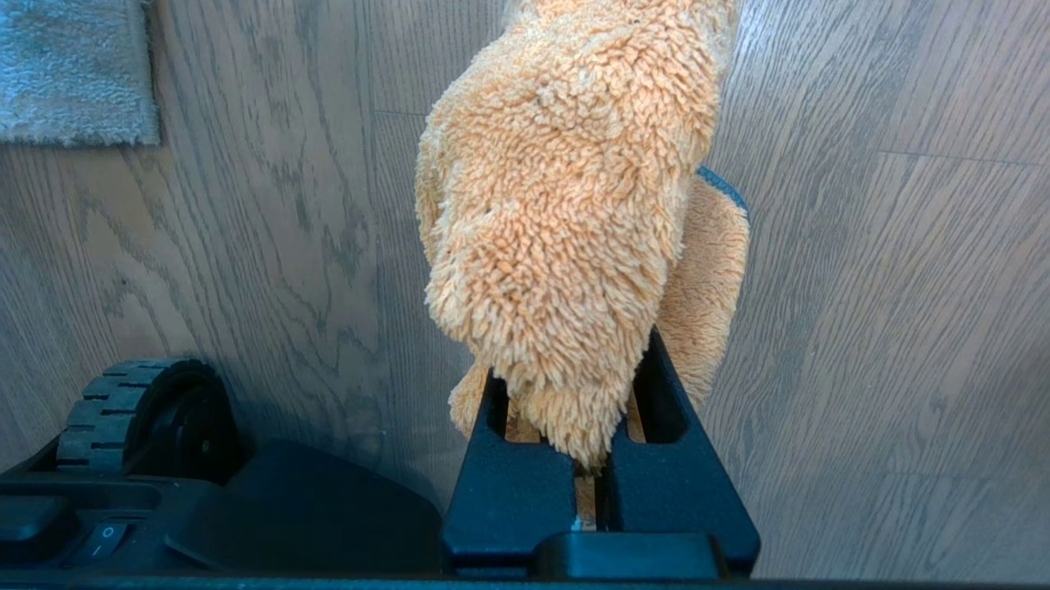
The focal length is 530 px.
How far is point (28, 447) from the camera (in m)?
0.55
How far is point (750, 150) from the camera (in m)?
0.41
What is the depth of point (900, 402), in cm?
50.8
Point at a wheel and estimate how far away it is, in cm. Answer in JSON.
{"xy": [121, 412], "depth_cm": 39.5}
